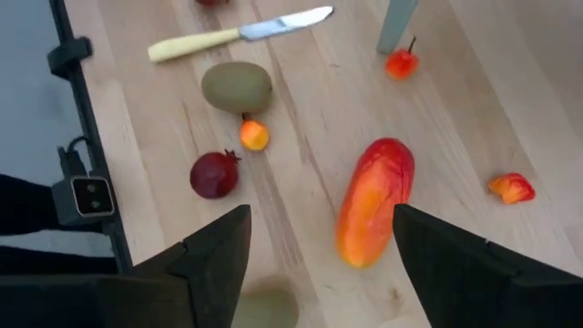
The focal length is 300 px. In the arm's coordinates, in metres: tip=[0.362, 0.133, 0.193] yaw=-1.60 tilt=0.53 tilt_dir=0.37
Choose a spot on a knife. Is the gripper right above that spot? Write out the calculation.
Knife: at (177, 46)
Going straight down, the gripper lands at: (343, 207)
Error right in the image ≈ -0.182 m
Error up in the image ≈ 0.178 m
Image right, in the arm's axes = (cos(yaw), sin(yaw)) = (cos(-1.60), sin(-1.60)) = (-0.029, -1.000)
Image up, in the arm's axes = (-sin(yaw), cos(yaw)) = (1.000, -0.029)
Move = error right × image right + error up × image up = -0.182 × (-0.029, -1.000) + 0.178 × (1.000, -0.029) = (0.183, 0.177) m
New position = tip + move = (0.362, 0.133) + (0.183, 0.177) = (0.545, 0.310) m
Length of the move = √(0.183² + 0.177²) = 0.255 m
Lined up (within 0.02 m)? 0.255 ≥ 0.02, so no
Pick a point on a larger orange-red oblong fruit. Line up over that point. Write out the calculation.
Larger orange-red oblong fruit: at (381, 182)
Going straight down, the gripper lands at: (343, 207)
Error right in the image ≈ 0.031 m
Error up in the image ≈ 0.021 m
Image right, in the arm's axes = (cos(yaw), sin(yaw)) = (cos(-1.60), sin(-1.60)) = (-0.029, -1.000)
Image up, in the arm's axes = (-sin(yaw), cos(yaw)) = (1.000, -0.029)
Move = error right × image right + error up × image up = 0.031 × (-0.029, -1.000) + 0.021 × (1.000, -0.029) = (0.020, -0.032) m
New position = tip + move = (0.362, 0.133) + (0.020, -0.032) = (0.382, 0.101) m
Length of the move = √(0.020² + (-0.032)²) = 0.038 m
Lined up already (within 0.02 m)? 0.038 ≥ 0.02, so no
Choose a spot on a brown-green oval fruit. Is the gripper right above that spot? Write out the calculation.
Brown-green oval fruit: at (235, 83)
Going straight down, the gripper lands at: (343, 207)
Error right in the image ≈ -0.099 m
Error up in the image ≈ 0.118 m
Image right, in the arm's axes = (cos(yaw), sin(yaw)) = (cos(-1.60), sin(-1.60)) = (-0.029, -1.000)
Image up, in the arm's axes = (-sin(yaw), cos(yaw)) = (1.000, -0.029)
Move = error right × image right + error up × image up = -0.099 × (-0.029, -1.000) + 0.118 × (1.000, -0.029) = (0.121, 0.096) m
New position = tip + move = (0.362, 0.133) + (0.121, 0.096) = (0.483, 0.229) m
Length of the move = √(0.121² + 0.096²) = 0.154 m
Lined up (within 0.02 m)? 0.154 ≥ 0.02, so no
